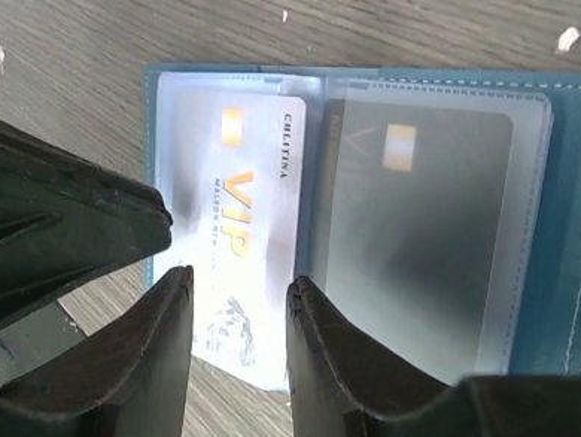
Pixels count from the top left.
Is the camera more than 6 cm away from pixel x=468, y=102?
Yes
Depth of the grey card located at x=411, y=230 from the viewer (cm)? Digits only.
14.9
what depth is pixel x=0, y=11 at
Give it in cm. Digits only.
29.2
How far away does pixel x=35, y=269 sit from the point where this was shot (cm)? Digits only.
16.2
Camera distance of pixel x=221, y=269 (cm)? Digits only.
18.6
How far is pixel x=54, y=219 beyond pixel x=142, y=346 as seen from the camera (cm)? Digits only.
6.6
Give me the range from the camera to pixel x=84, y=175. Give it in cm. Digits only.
16.7
